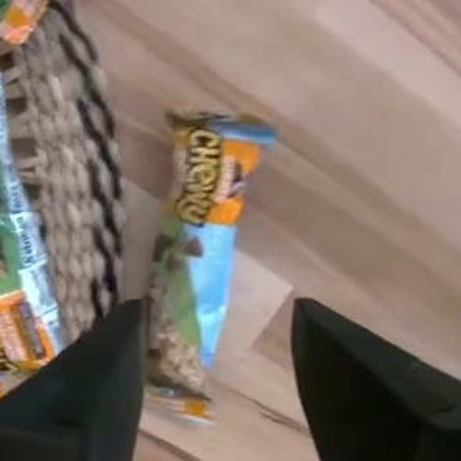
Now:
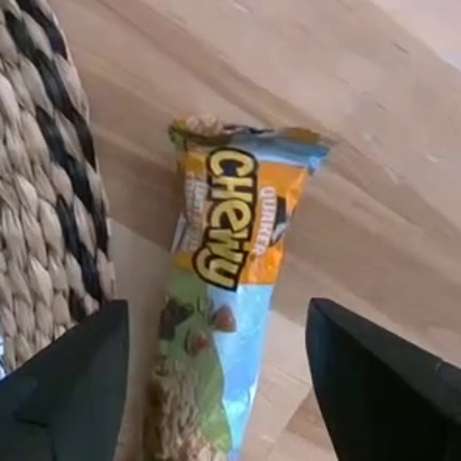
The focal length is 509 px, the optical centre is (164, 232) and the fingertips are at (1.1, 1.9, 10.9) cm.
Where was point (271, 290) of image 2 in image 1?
[234, 232]
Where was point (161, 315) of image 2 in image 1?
[154, 245]
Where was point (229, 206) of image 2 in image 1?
[200, 168]
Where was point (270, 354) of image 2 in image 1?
[237, 286]
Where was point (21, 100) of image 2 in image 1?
[66, 93]
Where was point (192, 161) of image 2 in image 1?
[178, 136]
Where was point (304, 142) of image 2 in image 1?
[257, 126]
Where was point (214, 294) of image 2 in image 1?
[188, 229]
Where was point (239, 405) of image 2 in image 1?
[210, 318]
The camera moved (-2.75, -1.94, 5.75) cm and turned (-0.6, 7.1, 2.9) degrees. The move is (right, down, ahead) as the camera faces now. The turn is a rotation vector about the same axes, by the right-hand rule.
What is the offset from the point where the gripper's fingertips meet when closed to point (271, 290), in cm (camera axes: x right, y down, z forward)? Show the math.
In image 1: (234, 232)
Lens distortion: small
Without the rotation = (234, 232) rotated by (0.6, -7.1, -2.9) degrees = (170, 225)
Shift in x = 170 - 271 = -101 px
Pixels from centre = 170 - 164 = 6 px
Depth = (focal length · move right - pixels from centre · move ahead) / shift = (509 · (-2.75) - 6 · 5.75) / (-101) = (-1399.75 - 34.5) / (-101) = -1434.25 / (-101) = 14.2 cm
Right of the camera = (x - centre x) · depth / focal length = (271 - 164) · 14.2 / 509 = 3.0 cm
Down from the camera = (y - centre y) · depth / focal length = (290 - 232) · 14.2 / 509 = 1.6 cm
Offset = (right, down, depth) - fingertips = (3.0, 1.6, 14.2) - (1.1, 1.9, 10.9) = (1.9, -0.3, 3.3) cm
Between the fingers? no
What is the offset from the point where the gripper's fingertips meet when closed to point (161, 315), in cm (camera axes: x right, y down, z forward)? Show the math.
In image 1: (154, 245)
Lens distortion: small
Without the rotation = (154, 245) rotated by (0.6, -7.1, -2.9) degrees = (91, 242)
Shift in y = 242 - 315 = -73 px
Pixels from centre = 242 - 232 = 10 px
Depth = (focal length · move down - pixels from centre · move ahead) / shift = (509 · (-1.94) - 10 · 5.75) / (-73) = (-987.46 - 57.5) / (-73) = -1044.96 / (-73) = 14.3 cm
Right of the camera = (x - centre x) · depth / focal length = (161 - 164) · 14.3 / 509 = -0.1 cm
Down from the camera = (y - centre y) · depth / focal length = (315 - 232) · 14.3 / 509 = 2.3 cm
Offset = (right, down, depth) - fingertips = (-0.1, 2.3, 14.3) - (1.1, 1.9, 10.9) = (-1.2, 0.4, 3.4) cm
Between the fingers? no
